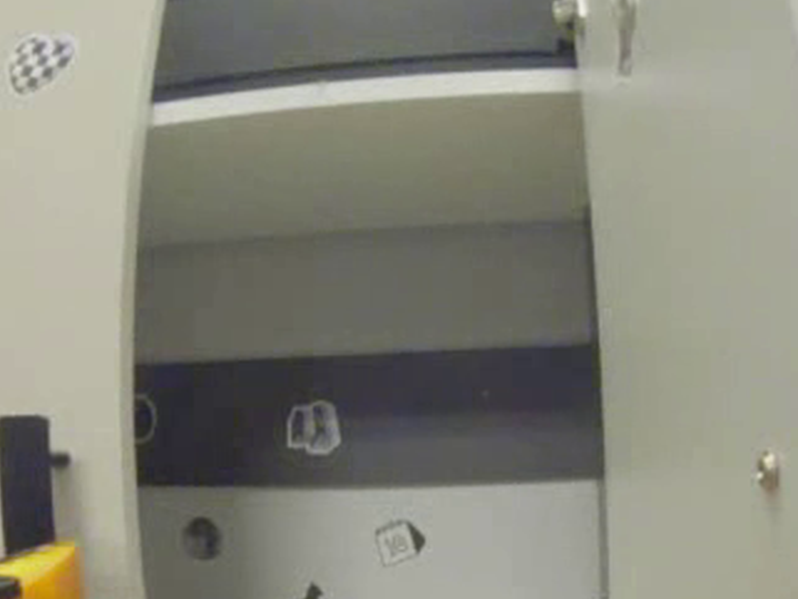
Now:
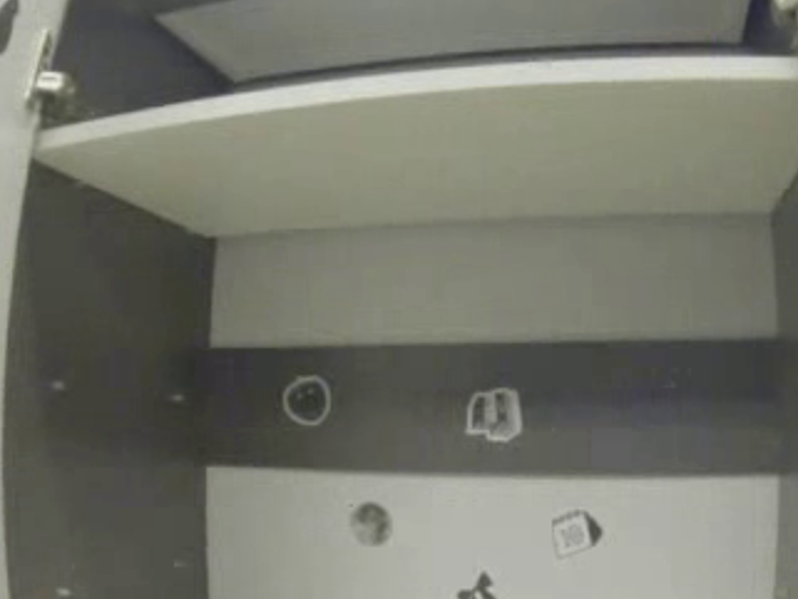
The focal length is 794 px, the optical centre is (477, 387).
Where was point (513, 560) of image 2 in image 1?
[341, 570]
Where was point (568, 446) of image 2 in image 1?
[386, 456]
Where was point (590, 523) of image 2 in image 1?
[413, 531]
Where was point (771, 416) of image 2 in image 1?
[586, 420]
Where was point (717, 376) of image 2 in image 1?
[529, 384]
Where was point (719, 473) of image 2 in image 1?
[534, 479]
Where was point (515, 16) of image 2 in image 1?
[325, 32]
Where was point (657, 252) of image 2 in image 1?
[468, 261]
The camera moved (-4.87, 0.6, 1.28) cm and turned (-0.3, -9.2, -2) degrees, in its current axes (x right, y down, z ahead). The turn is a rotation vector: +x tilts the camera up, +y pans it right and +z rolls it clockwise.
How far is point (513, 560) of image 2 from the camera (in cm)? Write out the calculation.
Same point in image 1: (341, 570)
Lens distortion: too large to triangulate
Estimated depth ~ 67.4 cm
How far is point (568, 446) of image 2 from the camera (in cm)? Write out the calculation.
Same point in image 1: (386, 456)
Lens distortion: too large to triangulate
Estimated depth ~ 66.9 cm
